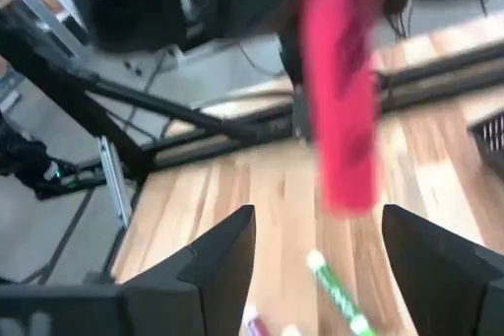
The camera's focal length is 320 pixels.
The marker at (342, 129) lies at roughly ninety-two millimetres from the camera.
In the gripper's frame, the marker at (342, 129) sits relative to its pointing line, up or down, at thirty-one millimetres up.
